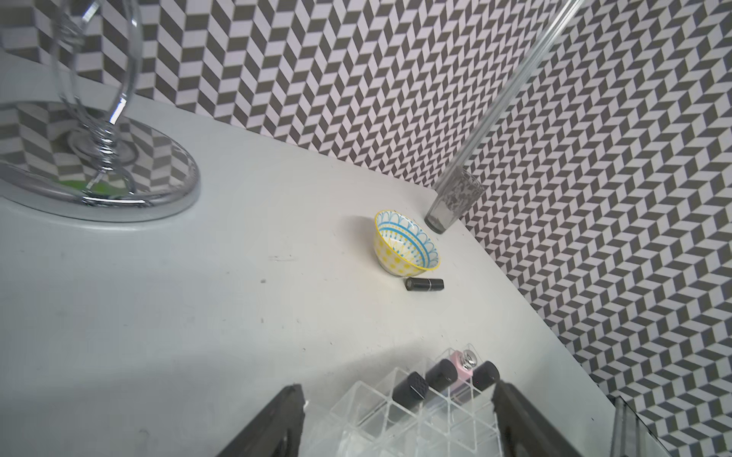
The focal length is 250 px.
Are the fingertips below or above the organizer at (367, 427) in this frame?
Above.
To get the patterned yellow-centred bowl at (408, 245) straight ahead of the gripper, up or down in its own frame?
Down.
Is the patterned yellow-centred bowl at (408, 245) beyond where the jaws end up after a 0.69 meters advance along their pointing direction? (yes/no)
No.
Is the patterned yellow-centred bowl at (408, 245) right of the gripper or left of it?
Right.
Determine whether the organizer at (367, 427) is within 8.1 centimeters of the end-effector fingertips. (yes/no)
No.
